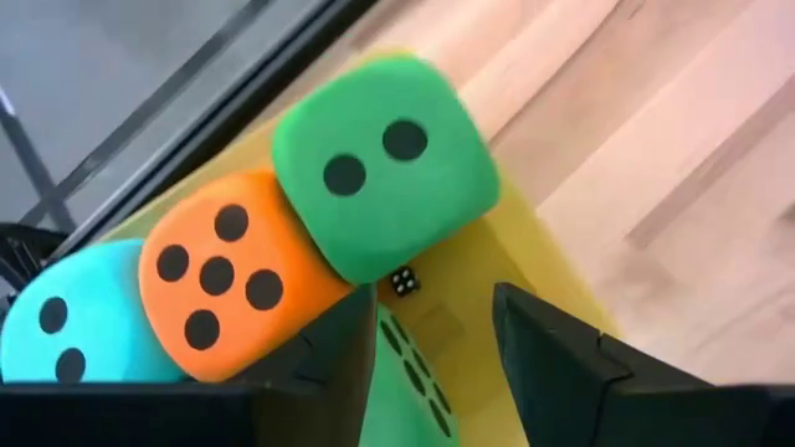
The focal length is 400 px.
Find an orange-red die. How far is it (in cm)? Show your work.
Position in the image: (225, 276)
Edges: (153, 327), (301, 225)
Size in pixels = √((301 - 153)² + (327 - 225)²) = 180 px
Actual size ≈ 7.9 cm
Distance = focal length · actual size / size in pixels = 400 · 7.9 / 180 = 17.6 cm
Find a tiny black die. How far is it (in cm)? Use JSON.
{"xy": [404, 281], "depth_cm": 23.6}
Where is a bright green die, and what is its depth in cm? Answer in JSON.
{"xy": [378, 169], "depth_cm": 15.7}
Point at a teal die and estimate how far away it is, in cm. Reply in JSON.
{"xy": [62, 333], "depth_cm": 17.9}
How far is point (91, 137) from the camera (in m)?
1.43
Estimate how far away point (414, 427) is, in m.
0.14
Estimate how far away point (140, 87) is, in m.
1.42
